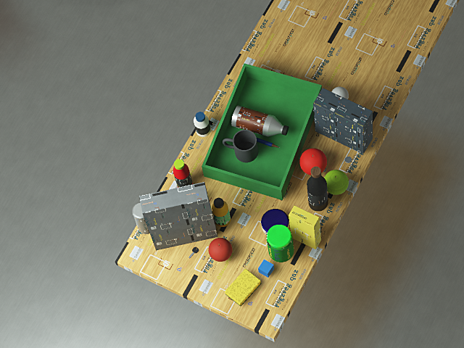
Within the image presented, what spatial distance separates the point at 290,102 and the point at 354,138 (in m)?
0.275

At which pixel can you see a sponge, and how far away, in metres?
[243, 287], 4.186 metres

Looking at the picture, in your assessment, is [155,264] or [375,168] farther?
[375,168]

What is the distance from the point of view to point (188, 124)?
545.7 centimetres

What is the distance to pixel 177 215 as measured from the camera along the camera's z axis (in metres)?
4.085

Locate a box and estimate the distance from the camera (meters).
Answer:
(304,227), 4.122 meters

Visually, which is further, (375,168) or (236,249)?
(375,168)

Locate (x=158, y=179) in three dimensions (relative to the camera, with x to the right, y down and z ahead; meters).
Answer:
(-0.282, 0.021, 5.369)

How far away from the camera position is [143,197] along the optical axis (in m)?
4.043

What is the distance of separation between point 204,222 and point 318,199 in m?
0.352

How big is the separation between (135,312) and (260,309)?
107.5 centimetres

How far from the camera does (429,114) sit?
538.4 cm

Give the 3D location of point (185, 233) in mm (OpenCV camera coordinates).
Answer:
(-138, 177, 4211)

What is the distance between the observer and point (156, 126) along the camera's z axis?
546.6cm

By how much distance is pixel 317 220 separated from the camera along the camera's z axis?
13.411 feet

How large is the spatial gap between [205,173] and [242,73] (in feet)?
1.137

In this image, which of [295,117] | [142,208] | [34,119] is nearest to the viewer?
[142,208]

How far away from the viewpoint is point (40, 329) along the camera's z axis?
5.156 meters

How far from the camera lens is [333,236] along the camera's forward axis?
5.209 meters
